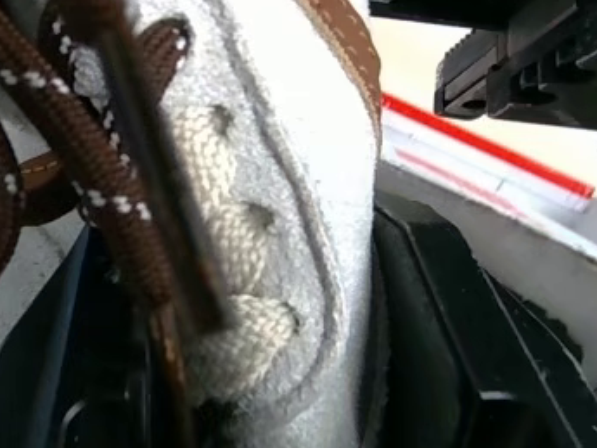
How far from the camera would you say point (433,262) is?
7.8 cm
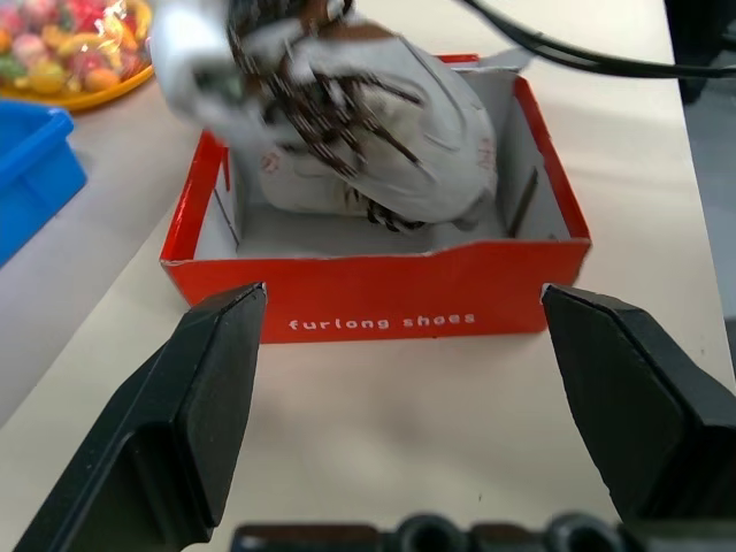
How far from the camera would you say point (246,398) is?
8.6 cm
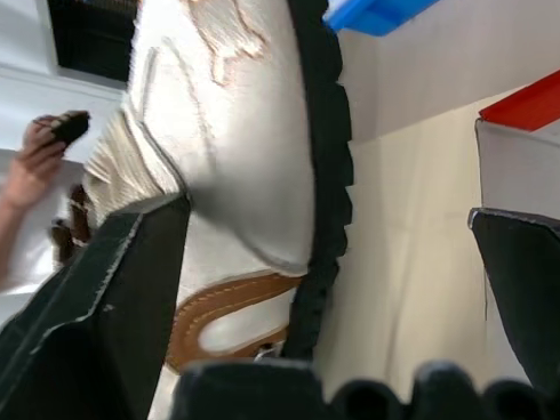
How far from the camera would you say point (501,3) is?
27.5 cm
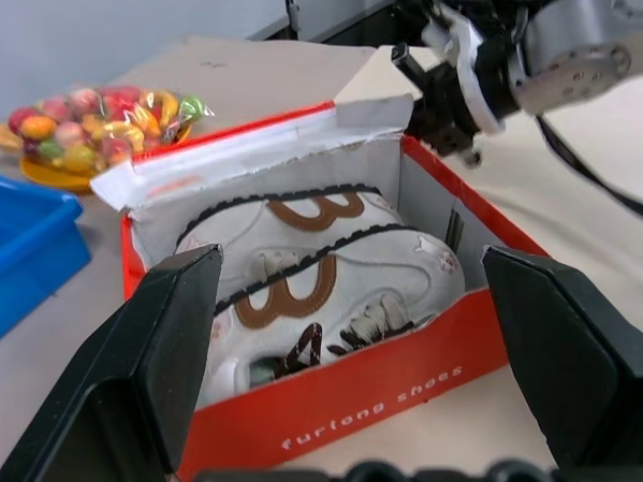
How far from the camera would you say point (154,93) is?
43.9 cm
